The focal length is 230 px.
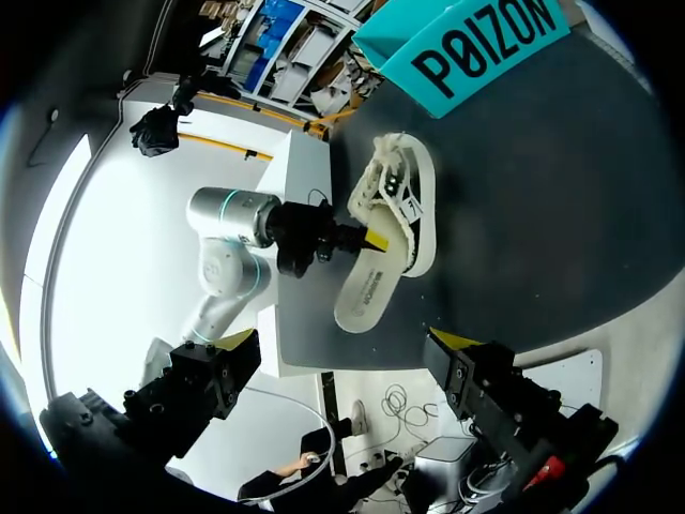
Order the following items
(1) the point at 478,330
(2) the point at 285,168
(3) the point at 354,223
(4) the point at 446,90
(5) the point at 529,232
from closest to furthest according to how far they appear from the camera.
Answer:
(5) the point at 529,232, (1) the point at 478,330, (4) the point at 446,90, (3) the point at 354,223, (2) the point at 285,168

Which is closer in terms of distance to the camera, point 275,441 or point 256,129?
point 275,441

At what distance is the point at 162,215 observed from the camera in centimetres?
129.6

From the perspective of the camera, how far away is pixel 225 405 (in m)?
0.07

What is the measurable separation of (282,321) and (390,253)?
602 mm

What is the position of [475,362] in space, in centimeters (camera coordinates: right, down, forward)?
(4.6, 3.8, 6.3)

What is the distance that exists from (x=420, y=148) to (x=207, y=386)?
0.41 m

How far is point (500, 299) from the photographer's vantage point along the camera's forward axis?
231mm

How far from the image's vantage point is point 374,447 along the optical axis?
3.915 feet

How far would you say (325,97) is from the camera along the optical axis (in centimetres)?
209.1

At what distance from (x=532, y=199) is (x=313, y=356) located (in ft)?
1.99

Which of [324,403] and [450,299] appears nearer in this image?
[450,299]

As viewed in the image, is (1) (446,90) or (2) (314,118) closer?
(1) (446,90)

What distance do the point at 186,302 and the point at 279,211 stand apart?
56.83 inches

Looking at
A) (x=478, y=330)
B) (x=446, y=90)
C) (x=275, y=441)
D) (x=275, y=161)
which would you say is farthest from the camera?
(x=275, y=441)

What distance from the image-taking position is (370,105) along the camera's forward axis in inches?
20.91

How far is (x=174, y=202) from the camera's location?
1.38 metres

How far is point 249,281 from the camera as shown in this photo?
37.9 cm

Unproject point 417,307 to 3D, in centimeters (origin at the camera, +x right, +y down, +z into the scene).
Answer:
(11.6, 8.4, 33.8)

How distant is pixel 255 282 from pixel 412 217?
29.2 cm

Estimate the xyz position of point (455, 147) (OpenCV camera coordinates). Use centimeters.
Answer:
(18.3, -17.7, 31.0)

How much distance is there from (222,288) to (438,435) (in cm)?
116.0

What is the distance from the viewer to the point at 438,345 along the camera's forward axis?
0.286 feet
